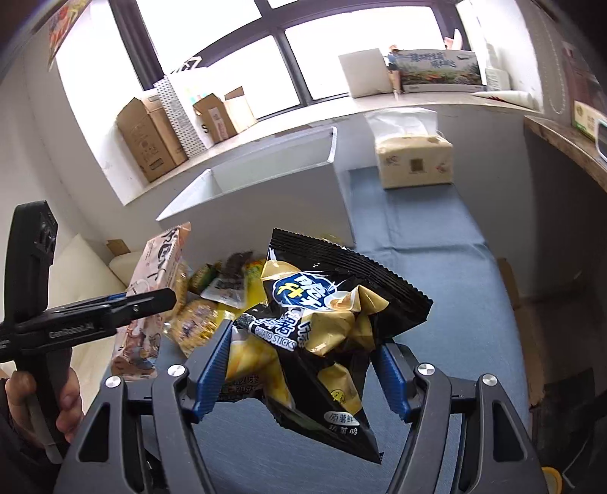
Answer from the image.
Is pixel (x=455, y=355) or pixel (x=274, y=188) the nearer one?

pixel (x=455, y=355)

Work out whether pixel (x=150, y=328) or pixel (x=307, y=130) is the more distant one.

pixel (x=307, y=130)

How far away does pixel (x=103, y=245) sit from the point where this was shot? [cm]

~105.2 cm

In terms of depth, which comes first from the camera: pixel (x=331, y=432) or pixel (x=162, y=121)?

pixel (x=331, y=432)

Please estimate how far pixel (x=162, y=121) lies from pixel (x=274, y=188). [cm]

~84.3 cm

